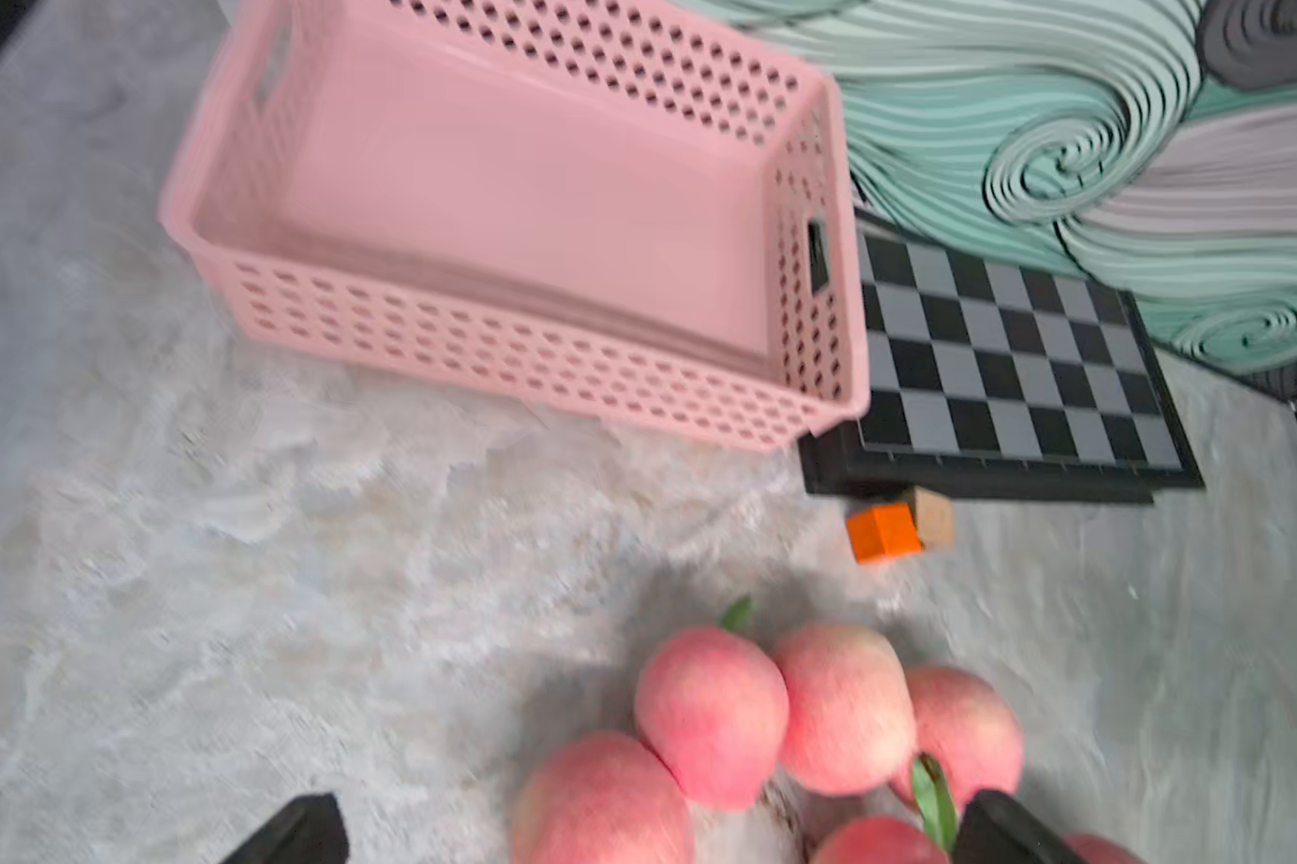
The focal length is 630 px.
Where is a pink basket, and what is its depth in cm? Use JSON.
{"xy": [509, 181], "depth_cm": 40.9}
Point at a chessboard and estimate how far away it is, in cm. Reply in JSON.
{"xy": [1014, 372], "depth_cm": 47.0}
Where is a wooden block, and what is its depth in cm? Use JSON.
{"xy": [932, 509], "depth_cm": 41.5}
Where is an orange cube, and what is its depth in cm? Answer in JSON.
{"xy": [883, 532], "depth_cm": 39.8}
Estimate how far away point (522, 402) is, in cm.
37.1
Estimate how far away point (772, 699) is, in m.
0.29
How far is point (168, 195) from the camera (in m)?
0.26
